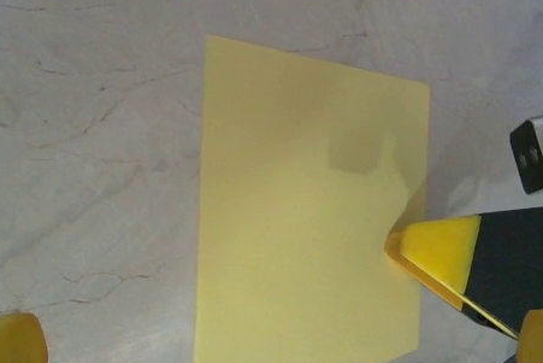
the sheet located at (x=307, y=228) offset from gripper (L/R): Right 0.018m.
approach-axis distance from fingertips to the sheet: 0.158m.
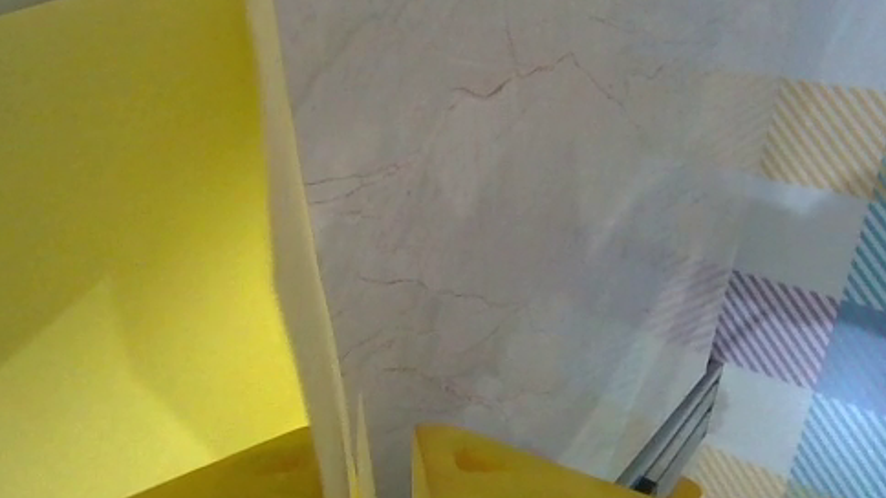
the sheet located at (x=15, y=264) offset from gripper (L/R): Left 0.050m.
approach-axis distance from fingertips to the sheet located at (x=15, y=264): 0.016m.
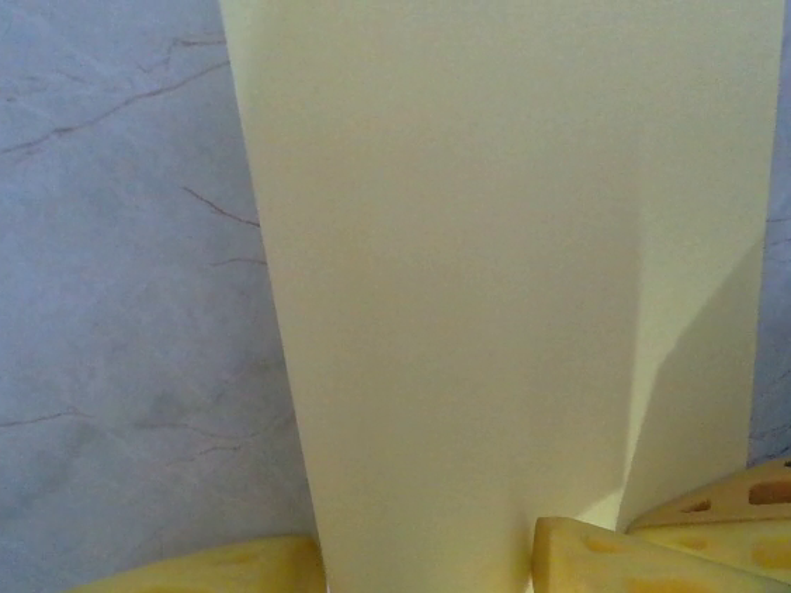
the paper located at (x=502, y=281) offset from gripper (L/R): Right 0.013m.
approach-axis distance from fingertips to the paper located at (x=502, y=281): 0.011m.
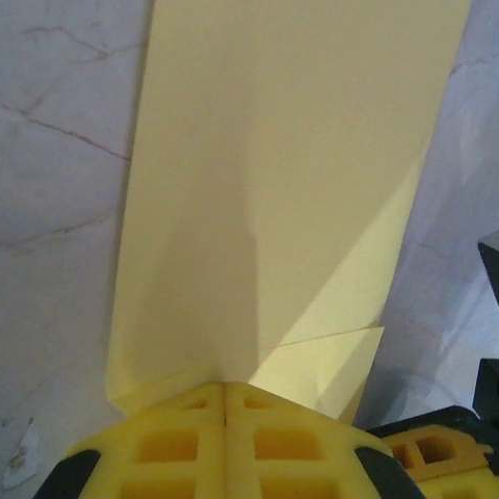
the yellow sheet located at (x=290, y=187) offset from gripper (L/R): Right 0.015m.
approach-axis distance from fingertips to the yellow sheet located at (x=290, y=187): 0.021m.
